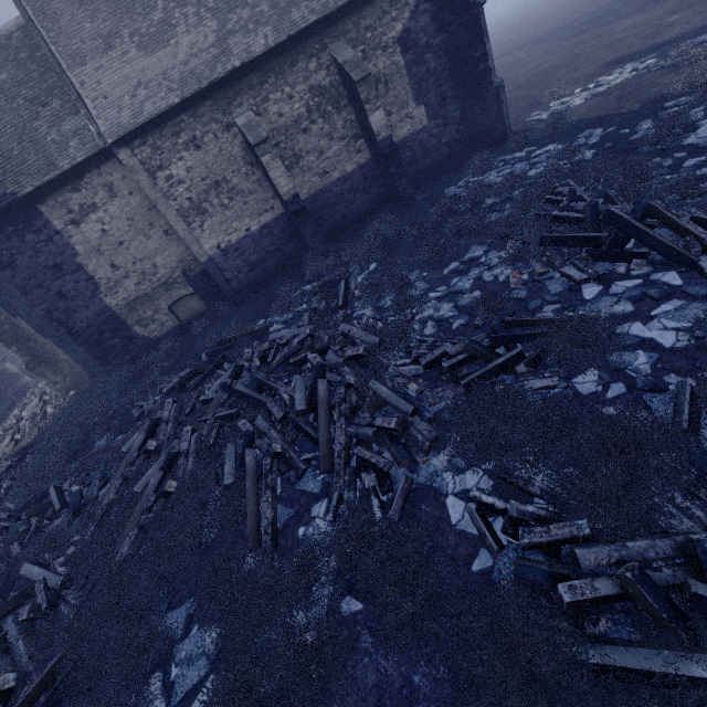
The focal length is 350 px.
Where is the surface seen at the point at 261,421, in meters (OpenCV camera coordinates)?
(-1.89, 1.39, 7.24)

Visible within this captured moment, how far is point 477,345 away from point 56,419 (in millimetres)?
16427

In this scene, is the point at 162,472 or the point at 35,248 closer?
the point at 162,472

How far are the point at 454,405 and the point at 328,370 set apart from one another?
310cm

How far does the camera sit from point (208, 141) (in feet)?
42.1

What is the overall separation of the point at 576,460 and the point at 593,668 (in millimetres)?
2081

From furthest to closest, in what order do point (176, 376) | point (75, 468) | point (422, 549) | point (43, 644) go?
point (176, 376) > point (75, 468) > point (43, 644) > point (422, 549)

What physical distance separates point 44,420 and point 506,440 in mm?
19175

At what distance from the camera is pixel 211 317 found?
1619 cm

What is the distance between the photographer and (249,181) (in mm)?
13766

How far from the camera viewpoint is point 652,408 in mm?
4379

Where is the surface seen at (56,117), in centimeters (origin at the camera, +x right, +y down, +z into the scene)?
(-1024, -814, 1220)

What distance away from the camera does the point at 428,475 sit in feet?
16.7

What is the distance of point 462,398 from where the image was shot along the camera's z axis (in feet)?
17.8

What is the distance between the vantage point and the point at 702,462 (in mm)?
3594

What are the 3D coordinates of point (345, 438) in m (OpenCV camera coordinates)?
(-0.14, 1.44, 6.04)

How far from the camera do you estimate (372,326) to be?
27.1 feet

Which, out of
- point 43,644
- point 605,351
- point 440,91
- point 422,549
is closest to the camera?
point 422,549

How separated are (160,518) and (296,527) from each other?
3026mm

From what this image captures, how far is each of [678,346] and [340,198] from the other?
13202 millimetres

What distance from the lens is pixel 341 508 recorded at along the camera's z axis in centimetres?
500

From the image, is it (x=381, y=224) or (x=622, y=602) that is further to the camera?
(x=381, y=224)

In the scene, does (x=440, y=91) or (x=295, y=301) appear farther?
(x=440, y=91)
